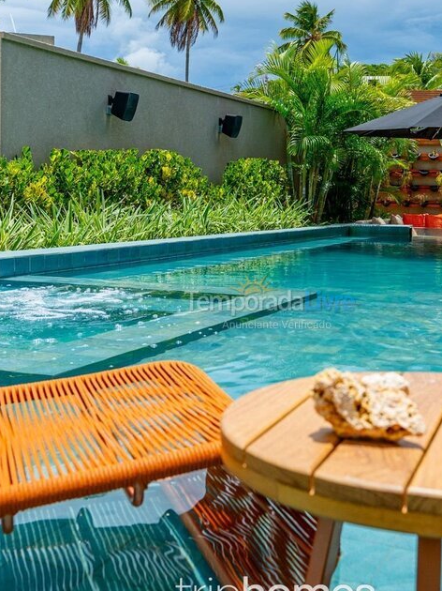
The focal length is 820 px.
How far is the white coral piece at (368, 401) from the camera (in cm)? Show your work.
Endpoints: (313, 402), (417, 409)
Real size ≈ 16.0 cm
Size in the image = √((417 - 313)² + (409 - 402)²) = 104 px
Distance = focal length · real size / size in the image = 820 · 16.0 / 104 = 126.2 cm
